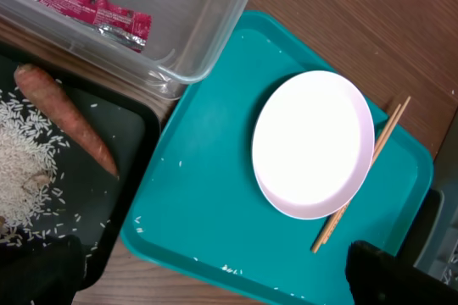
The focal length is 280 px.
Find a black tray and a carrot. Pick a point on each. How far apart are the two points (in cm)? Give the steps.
Black tray: at (122, 118), depth ≈ 28.0 cm
Carrot: at (41, 89), depth ≈ 23.3 cm
Offset in the image plane ≈ 5.7 cm
Depth offset = 28.0 − 23.3 = 4.7 cm
Distance = √(offset in the image plane² + depth offset²) = √(5.7² + 4.7²) = 7.4 cm
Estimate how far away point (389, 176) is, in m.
0.42
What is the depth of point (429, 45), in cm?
41.3
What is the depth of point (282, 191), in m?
0.36
